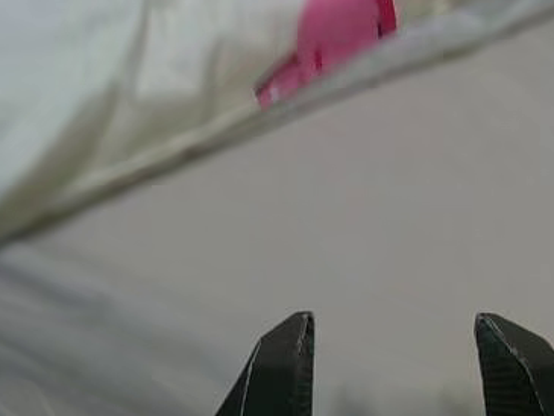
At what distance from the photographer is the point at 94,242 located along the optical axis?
24.8cm

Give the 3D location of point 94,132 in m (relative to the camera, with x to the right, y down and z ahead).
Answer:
(-0.062, -0.025, 0.226)

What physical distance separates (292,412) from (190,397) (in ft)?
0.571

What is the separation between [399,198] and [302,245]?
1.77 inches

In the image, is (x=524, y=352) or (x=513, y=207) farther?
(x=513, y=207)

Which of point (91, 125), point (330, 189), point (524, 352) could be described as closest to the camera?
point (524, 352)

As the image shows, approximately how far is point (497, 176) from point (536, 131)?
0.031 m

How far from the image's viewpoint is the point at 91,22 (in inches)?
9.28

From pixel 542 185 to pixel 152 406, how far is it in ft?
0.607

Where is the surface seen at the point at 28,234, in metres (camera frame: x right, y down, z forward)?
(-0.092, 0.010, 0.245)

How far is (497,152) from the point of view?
0.262m

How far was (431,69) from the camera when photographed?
0.283 metres

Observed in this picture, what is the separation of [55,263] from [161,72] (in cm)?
8.1

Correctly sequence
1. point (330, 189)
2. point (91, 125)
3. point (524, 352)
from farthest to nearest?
1. point (330, 189)
2. point (91, 125)
3. point (524, 352)

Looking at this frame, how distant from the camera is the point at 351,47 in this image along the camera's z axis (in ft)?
0.865

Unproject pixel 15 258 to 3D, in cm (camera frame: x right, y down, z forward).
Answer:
(-9.5, 1.9, 24.1)

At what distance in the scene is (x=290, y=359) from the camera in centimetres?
9.1

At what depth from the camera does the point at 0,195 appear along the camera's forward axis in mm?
217

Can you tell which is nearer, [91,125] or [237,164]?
[91,125]

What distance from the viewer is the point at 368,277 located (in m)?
0.240

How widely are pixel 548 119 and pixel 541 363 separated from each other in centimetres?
21.1

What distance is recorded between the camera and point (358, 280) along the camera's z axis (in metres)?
0.240

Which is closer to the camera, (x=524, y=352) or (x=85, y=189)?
(x=524, y=352)
